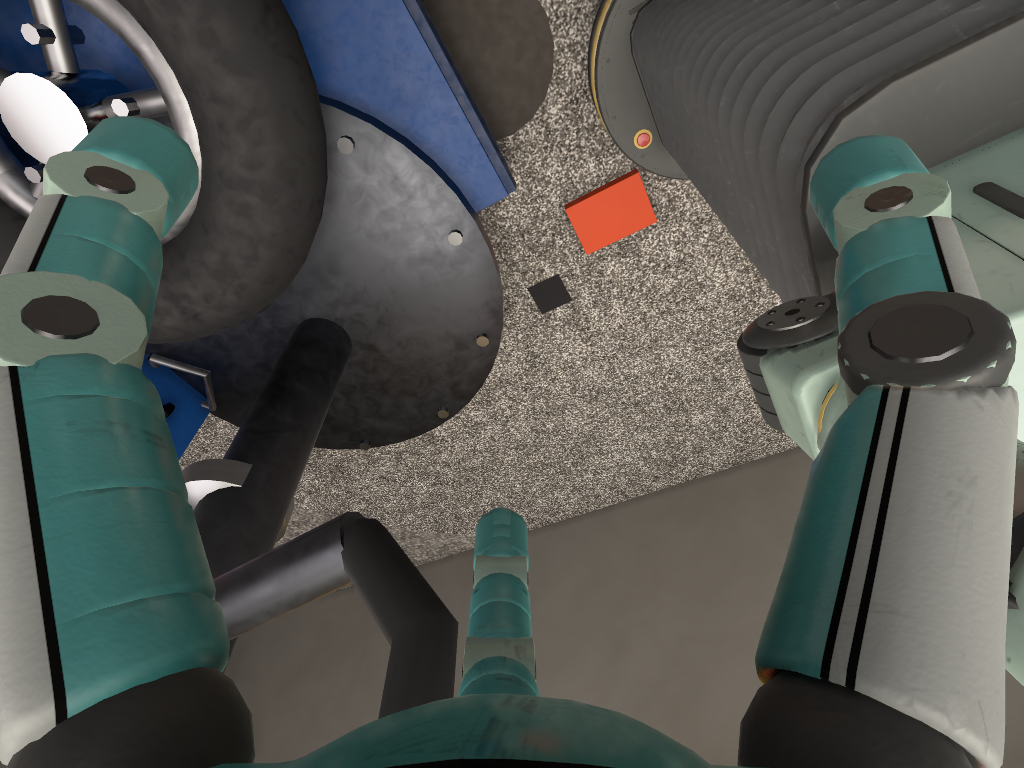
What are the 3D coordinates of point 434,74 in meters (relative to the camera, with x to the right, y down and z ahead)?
(-0.188, -0.749, 1.275)

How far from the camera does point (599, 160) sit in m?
1.634

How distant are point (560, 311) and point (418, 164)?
2.683ft

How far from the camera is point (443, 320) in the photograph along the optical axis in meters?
1.621

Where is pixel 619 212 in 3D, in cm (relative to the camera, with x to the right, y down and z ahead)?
(34.7, -55.3, 170.0)

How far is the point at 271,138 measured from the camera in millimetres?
1061

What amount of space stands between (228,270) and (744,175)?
108.1 cm

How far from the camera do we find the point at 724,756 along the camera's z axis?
1.800 meters

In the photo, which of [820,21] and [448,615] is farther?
[820,21]

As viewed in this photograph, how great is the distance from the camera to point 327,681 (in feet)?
9.337

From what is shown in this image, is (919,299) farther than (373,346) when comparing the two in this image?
No

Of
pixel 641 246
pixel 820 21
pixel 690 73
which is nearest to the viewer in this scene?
pixel 820 21

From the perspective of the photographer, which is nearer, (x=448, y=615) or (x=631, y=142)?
(x=448, y=615)

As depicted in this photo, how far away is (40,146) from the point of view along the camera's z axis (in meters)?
1.117

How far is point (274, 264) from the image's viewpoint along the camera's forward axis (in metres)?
1.227

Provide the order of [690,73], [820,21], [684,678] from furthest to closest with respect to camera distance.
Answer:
1. [684,678]
2. [690,73]
3. [820,21]

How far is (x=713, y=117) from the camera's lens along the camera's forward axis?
29.01 inches

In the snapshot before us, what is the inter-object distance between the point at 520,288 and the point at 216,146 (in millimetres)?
1072

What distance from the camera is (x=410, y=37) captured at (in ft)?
4.025

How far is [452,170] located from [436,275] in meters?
0.287

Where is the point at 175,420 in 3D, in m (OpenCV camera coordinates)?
(-1.080, 0.117, 1.691)

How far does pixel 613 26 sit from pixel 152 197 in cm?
139.7

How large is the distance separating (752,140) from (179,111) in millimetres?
1132
